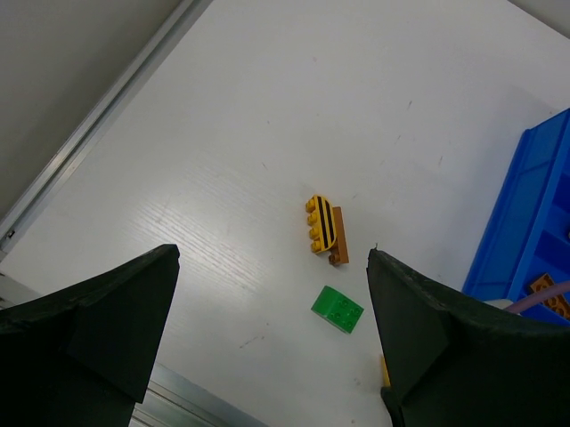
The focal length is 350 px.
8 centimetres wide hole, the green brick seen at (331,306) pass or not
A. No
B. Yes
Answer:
B
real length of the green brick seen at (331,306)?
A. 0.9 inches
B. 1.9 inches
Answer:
B
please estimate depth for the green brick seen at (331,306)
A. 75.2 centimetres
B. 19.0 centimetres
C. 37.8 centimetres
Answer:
C
